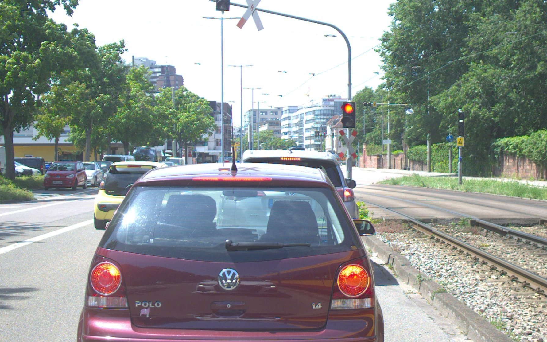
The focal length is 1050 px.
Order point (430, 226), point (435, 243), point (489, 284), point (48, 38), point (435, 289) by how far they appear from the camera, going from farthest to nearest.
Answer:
1. point (48, 38)
2. point (430, 226)
3. point (435, 243)
4. point (489, 284)
5. point (435, 289)

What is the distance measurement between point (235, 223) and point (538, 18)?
208 feet

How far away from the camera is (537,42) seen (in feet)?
219

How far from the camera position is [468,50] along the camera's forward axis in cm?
7120

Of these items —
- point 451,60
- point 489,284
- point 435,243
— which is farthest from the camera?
point 451,60

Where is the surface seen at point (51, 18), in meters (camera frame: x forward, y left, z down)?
(55.42, 11.70, -7.97)

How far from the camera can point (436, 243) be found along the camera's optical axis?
760 inches

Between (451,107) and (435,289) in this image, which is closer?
(435,289)

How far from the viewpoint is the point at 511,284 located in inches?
512

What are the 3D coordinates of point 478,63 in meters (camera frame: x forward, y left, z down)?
(66.93, -13.04, -6.79)

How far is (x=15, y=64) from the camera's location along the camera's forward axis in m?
47.4

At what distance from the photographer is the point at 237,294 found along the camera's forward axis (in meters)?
5.16

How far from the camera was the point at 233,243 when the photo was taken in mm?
5383

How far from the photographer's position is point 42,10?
51274 millimetres

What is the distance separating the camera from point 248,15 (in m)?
29.7

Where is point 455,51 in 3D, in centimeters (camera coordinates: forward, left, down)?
(7106, -1227, -805)

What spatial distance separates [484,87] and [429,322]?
59.9 m

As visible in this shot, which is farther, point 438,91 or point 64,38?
point 438,91

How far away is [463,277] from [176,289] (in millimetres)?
9114

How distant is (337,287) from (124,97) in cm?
6943

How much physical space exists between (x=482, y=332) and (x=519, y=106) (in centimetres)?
5942

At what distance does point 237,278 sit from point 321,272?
420 mm

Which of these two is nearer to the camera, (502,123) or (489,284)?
(489,284)
